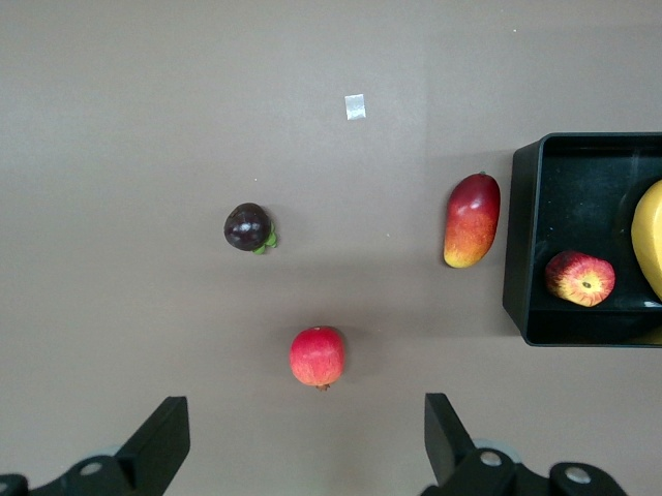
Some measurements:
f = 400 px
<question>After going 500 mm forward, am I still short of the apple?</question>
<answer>Nope</answer>
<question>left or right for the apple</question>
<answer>For the apple, it's right.</answer>
